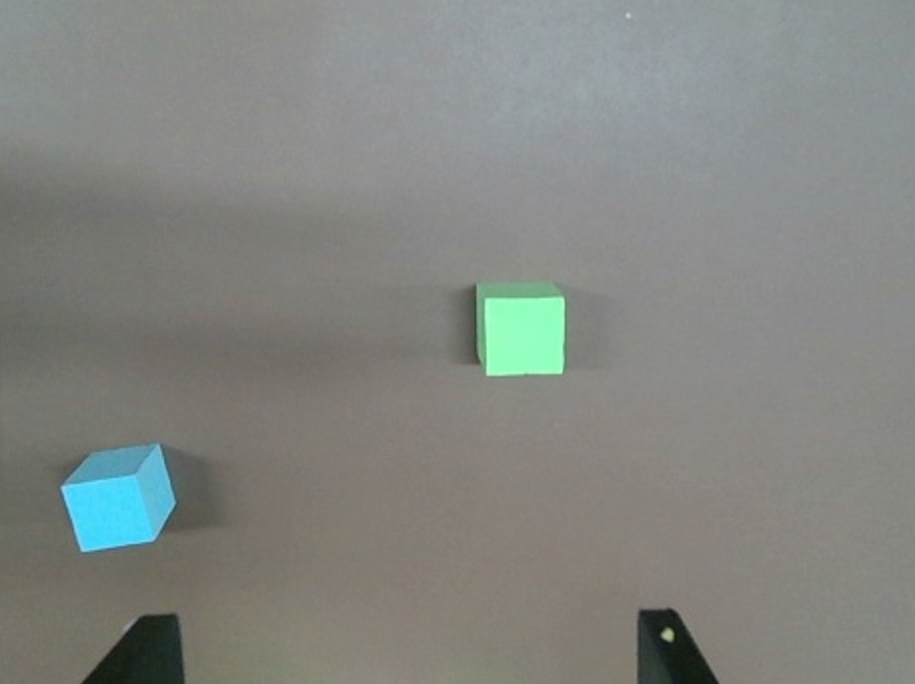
For the fingers to point straight at the green cube near <519, 315>, how much horizontal and vertical travel is needed?
A: left by 5.6 centimetres / up by 3.0 centimetres
B: right by 5.6 centimetres / down by 3.0 centimetres
C: right by 5.6 centimetres / up by 3.0 centimetres
D: left by 5.6 centimetres / down by 3.0 centimetres
-> C: right by 5.6 centimetres / up by 3.0 centimetres
How far is it, along the gripper's heading, from the fingertips to the green cube near <519, 315>?
A: 41.0 centimetres
B: 21.6 centimetres
-> A: 41.0 centimetres
